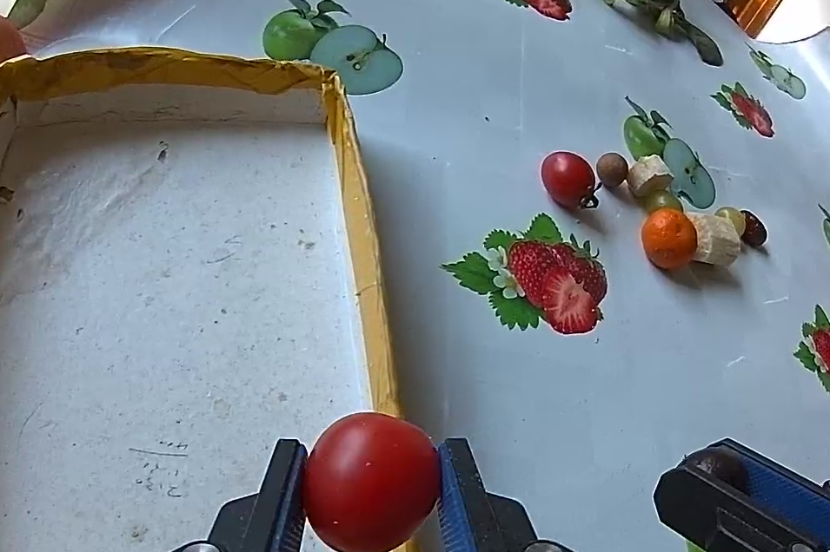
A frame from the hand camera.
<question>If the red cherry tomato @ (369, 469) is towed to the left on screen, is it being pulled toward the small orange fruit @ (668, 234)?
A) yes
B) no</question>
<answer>B) no</answer>
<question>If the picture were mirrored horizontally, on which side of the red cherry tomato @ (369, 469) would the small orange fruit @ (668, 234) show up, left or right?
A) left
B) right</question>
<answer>A) left</answer>
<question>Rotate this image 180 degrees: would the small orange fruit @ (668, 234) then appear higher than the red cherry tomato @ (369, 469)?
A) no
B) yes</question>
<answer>A) no</answer>
